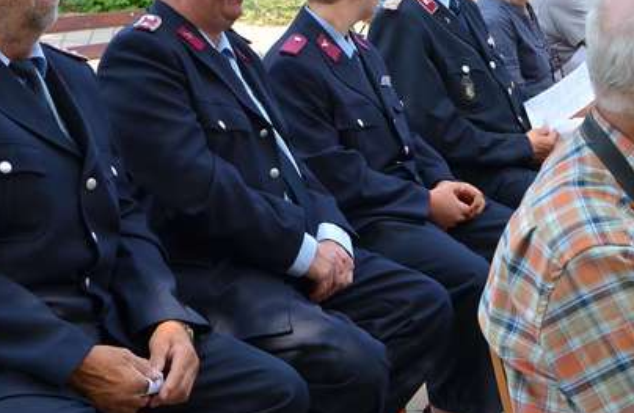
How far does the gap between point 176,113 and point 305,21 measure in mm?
821

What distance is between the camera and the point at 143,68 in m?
3.46

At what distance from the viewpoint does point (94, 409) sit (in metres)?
2.76

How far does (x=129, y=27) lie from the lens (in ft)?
11.6

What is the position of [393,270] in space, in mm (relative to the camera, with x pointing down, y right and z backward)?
(180, 213, -3725)

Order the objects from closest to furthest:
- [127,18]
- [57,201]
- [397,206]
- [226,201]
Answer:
[57,201] → [226,201] → [397,206] → [127,18]

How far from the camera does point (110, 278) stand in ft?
10.0

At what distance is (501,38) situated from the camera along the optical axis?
16.8ft

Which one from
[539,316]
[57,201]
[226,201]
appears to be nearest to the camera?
[539,316]

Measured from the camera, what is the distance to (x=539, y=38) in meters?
5.43

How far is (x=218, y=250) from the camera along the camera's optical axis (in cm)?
351

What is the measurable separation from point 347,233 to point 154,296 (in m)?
0.84

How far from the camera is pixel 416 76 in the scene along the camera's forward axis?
4.51m

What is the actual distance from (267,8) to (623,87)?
49.8ft

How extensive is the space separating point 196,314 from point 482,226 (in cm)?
147

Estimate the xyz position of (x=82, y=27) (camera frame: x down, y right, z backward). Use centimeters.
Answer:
(-190, -250, -1403)

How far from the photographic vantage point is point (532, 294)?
204 cm

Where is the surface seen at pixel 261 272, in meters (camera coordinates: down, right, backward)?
(0.17, -0.15, -3.49)

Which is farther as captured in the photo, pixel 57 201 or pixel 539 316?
pixel 57 201

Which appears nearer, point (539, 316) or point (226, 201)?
point (539, 316)

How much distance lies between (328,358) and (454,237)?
3.65 feet

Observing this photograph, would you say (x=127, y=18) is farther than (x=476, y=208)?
Yes

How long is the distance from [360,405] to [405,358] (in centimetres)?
36
